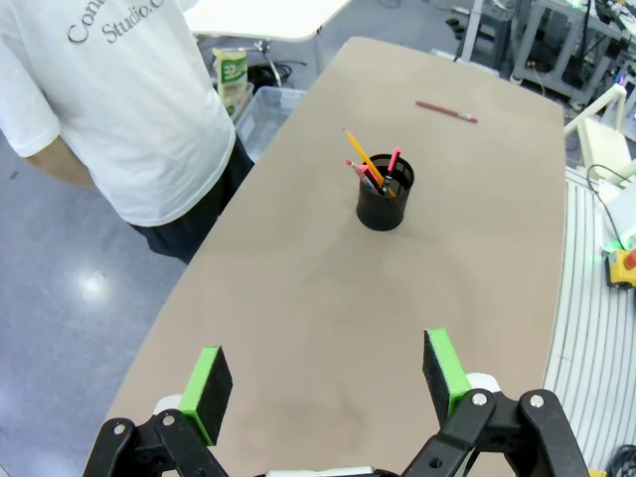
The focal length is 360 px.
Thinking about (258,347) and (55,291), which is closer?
(258,347)

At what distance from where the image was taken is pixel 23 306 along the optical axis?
1.552 metres

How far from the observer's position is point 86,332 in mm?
1484

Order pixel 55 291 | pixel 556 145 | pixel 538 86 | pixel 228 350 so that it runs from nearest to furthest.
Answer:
pixel 228 350 → pixel 556 145 → pixel 55 291 → pixel 538 86

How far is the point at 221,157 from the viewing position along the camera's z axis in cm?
78.8

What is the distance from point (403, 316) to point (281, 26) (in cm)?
88.1

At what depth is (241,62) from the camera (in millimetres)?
1730

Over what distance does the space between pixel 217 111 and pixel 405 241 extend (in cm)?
49.9

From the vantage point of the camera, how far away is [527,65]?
79.80 inches

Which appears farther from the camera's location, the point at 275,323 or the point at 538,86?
the point at 538,86

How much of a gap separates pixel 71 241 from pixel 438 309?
201.3 centimetres

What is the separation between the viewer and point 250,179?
2.132ft

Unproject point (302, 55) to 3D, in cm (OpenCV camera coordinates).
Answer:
(-11.7, -135.2, 232.0)

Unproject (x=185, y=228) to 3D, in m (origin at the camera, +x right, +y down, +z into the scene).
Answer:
(-0.323, -0.041, 0.831)

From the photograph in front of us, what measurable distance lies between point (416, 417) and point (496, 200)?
0.413 meters

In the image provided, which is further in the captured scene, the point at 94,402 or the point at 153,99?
the point at 94,402

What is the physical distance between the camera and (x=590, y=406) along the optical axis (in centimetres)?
53.9

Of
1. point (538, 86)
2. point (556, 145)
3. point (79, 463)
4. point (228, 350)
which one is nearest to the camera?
point (228, 350)

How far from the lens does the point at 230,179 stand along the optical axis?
0.917 meters

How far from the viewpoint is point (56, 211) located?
6.050 ft

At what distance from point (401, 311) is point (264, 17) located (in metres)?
0.960

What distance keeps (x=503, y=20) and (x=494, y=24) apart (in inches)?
3.23

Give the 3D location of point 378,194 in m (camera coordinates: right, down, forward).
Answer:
(0.086, -0.074, 0.515)
